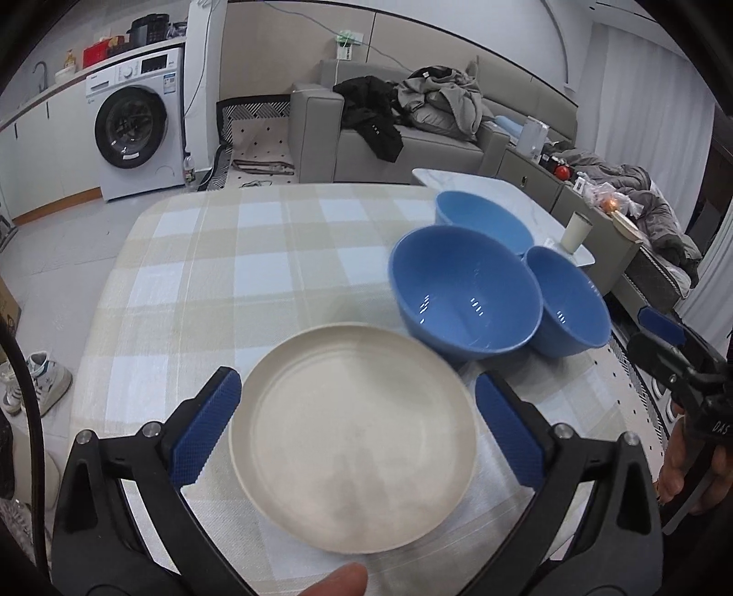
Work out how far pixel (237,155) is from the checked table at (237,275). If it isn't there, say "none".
2538 millimetres
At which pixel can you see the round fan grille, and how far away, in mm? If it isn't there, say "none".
none
